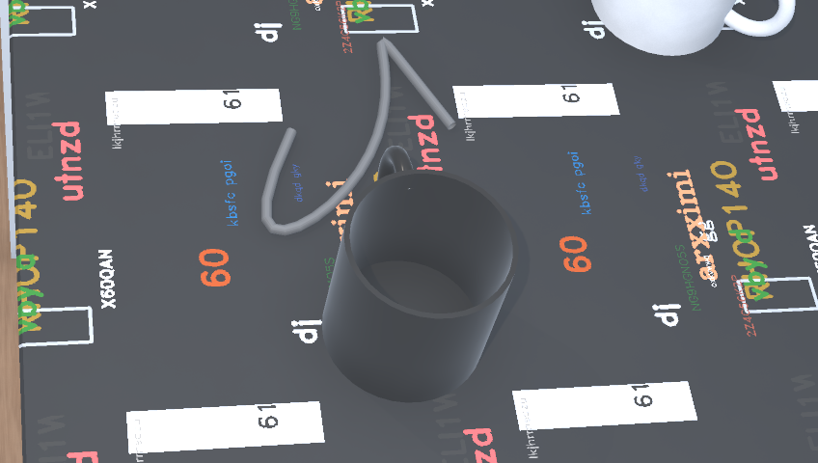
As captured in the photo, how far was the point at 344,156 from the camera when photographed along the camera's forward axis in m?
1.04

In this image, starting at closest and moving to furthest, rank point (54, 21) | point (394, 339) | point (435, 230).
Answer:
point (394, 339)
point (435, 230)
point (54, 21)

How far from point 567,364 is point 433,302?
3.27 inches

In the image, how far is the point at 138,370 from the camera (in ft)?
3.10

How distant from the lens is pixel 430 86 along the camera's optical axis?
42.59 inches

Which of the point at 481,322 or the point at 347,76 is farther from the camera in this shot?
the point at 347,76

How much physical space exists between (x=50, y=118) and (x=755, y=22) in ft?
1.46

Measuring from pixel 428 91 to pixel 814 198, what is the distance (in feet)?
0.81

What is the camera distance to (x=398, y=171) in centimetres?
94.5

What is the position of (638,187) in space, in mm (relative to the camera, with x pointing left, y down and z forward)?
(-139, -27, 1066)

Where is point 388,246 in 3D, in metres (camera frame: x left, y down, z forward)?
(0.012, 0.008, 0.988)

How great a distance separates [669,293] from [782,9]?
0.662 ft

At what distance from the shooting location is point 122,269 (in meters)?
0.98

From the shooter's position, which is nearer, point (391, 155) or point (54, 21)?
point (391, 155)

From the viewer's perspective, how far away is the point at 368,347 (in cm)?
92.5

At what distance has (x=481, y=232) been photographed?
3.121 feet

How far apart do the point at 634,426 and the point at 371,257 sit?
0.572 feet

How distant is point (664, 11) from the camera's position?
1092mm

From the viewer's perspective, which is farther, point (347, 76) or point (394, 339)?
point (347, 76)

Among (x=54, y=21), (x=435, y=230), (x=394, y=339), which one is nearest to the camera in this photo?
(x=394, y=339)

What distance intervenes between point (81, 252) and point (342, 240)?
6.51 inches

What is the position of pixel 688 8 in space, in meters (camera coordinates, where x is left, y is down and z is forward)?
(-0.173, -0.138, 1.088)

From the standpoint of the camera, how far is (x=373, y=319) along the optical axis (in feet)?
2.96
